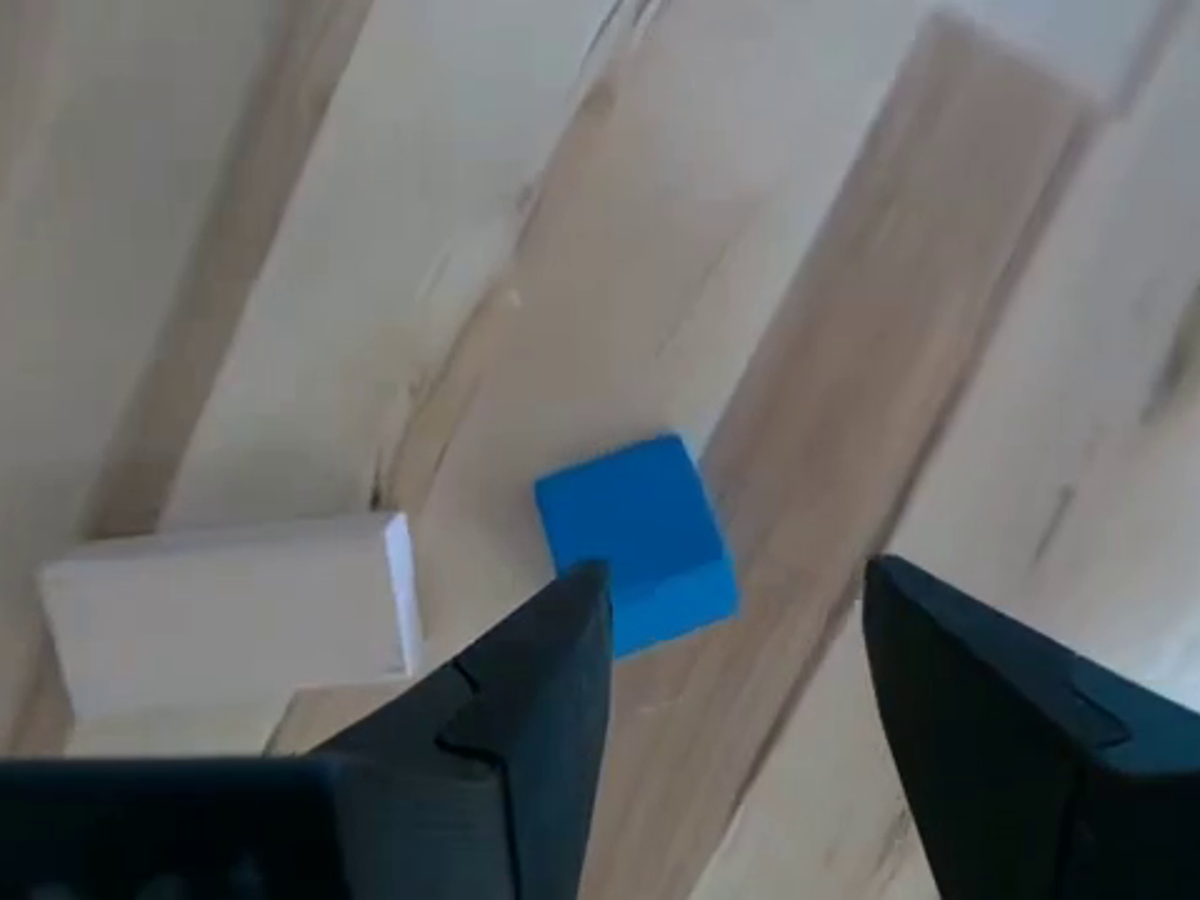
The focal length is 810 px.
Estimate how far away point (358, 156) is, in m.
0.150
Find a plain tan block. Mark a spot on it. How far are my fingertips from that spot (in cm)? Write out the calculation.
Where the fingertips would meet: at (743, 591), depth ≈ 10.9 cm
Plain tan block: at (231, 621), depth ≈ 15.8 cm
Forward = object depth - fingertip depth = 15.8 - 10.9 = 4.9 cm
Right of the fingertips ≈ -9.6 cm
Down from the fingertips ≈ 1.5 cm
Distance = √(forward² + right² + down²) = √(4.9² + (-9.6)² + 1.5²) = 10.9 cm
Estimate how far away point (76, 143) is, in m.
0.146
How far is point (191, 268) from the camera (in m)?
0.153
